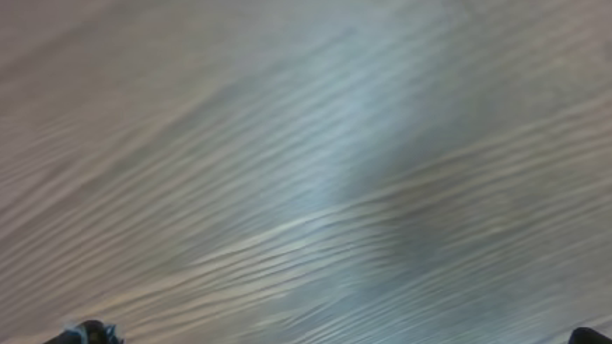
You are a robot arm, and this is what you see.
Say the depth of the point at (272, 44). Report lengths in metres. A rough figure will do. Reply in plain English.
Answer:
From the lens, the point at (272, 44) is about 0.36 metres away.
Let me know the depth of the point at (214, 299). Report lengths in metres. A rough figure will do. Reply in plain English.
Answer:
From the lens, the point at (214, 299) is about 0.38 metres away.
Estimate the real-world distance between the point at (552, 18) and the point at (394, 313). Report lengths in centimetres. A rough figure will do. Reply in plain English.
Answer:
The distance of the point at (552, 18) from the point at (394, 313) is about 26 centimetres.
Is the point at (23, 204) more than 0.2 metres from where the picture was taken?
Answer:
yes
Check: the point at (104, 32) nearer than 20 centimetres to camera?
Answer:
no
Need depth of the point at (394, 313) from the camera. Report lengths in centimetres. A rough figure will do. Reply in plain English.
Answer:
Relative to the camera, the point at (394, 313) sits at a depth of 36 centimetres.
